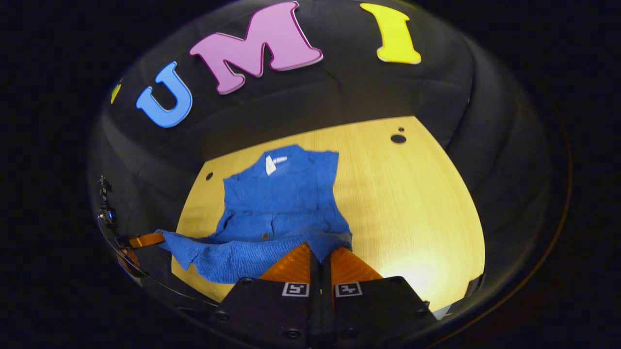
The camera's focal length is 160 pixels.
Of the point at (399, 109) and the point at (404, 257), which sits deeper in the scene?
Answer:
the point at (399, 109)
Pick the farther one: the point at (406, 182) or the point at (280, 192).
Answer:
the point at (280, 192)
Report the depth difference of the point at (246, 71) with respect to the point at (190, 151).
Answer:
approx. -31.3 cm
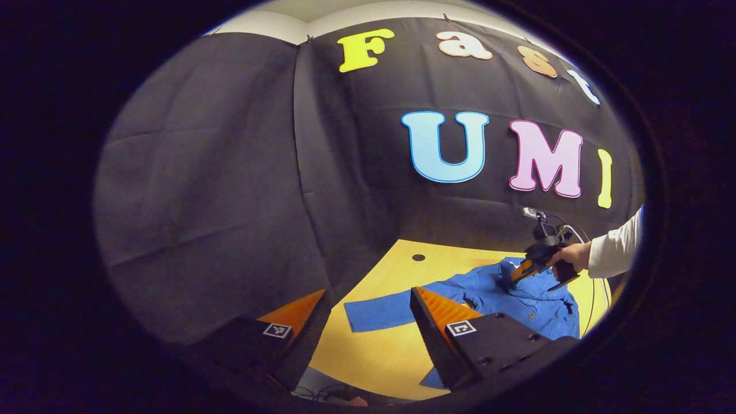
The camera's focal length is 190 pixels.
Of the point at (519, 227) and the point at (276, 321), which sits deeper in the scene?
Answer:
the point at (519, 227)
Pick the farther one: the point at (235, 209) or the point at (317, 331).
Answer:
the point at (235, 209)
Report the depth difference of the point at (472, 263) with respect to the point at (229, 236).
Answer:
approx. 8.4 cm
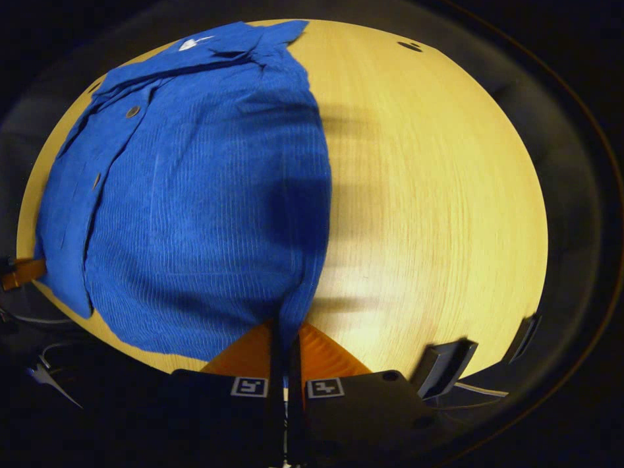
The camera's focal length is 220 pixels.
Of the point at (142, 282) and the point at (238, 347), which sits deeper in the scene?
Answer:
the point at (142, 282)
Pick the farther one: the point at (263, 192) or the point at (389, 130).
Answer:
the point at (389, 130)
